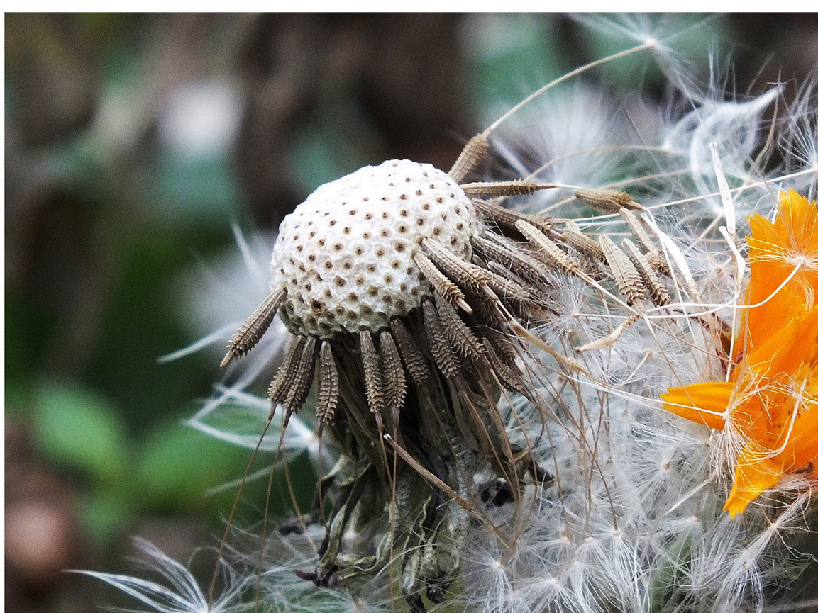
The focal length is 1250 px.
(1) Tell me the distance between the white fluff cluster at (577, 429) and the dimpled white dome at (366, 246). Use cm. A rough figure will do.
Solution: Approximately 2 cm.
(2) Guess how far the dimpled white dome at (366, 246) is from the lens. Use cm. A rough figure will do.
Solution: 7 cm or so.
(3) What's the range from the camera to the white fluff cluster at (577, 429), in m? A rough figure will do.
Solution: Maybe 0.08 m.
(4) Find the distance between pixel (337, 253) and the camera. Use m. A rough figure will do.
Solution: Around 0.07 m.
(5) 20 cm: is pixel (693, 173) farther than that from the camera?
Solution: no
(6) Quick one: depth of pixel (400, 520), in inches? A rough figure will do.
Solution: Roughly 3 in.
